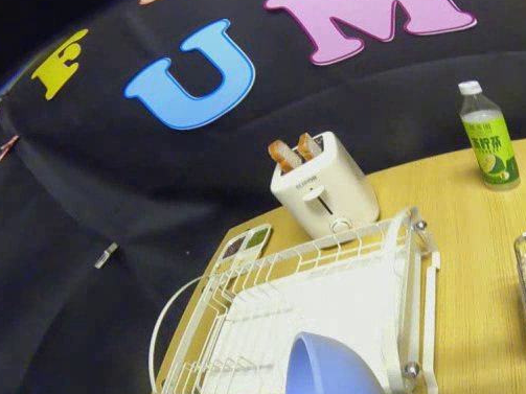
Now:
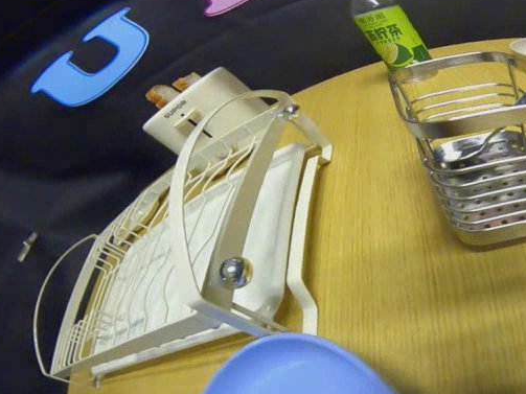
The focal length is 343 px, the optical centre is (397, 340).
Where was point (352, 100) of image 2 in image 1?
[449, 200]
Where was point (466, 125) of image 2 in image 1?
out of view
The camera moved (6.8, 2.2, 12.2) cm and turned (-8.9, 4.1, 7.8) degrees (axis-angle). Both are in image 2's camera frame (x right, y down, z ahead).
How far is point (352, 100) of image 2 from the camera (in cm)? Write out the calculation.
Match in image 1: (449, 200)
Lens distortion: too large to triangulate
Depth ≈ 33.9 cm
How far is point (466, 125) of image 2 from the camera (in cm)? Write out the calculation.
Match in image 1: out of view, so can't triangulate
Depth ≈ 10.1 cm
